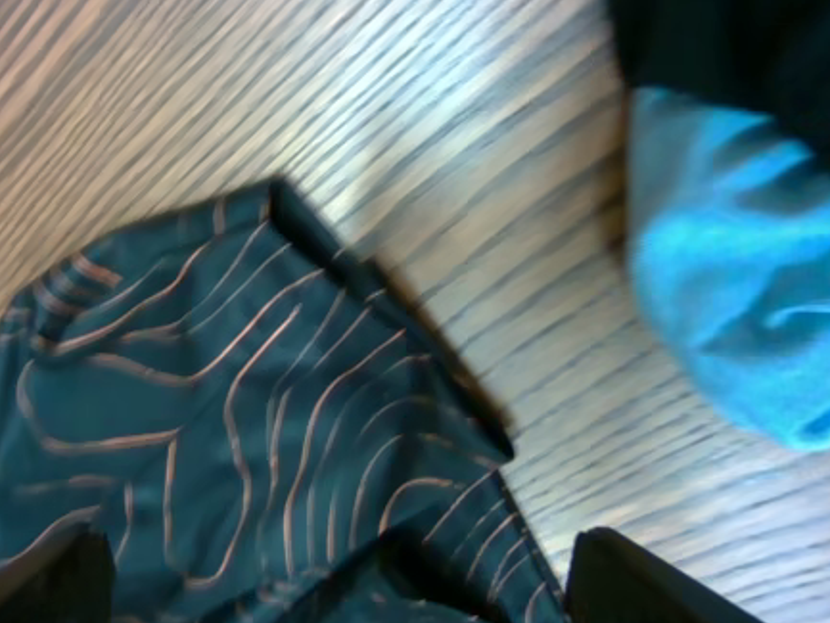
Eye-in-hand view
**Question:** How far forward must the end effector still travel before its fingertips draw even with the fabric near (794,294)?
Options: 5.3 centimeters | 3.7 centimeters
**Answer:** 5.3 centimeters

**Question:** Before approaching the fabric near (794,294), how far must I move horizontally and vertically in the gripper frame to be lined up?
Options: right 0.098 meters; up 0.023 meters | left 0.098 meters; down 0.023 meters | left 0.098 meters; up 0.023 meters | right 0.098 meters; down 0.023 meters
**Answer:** right 0.098 meters; up 0.023 meters

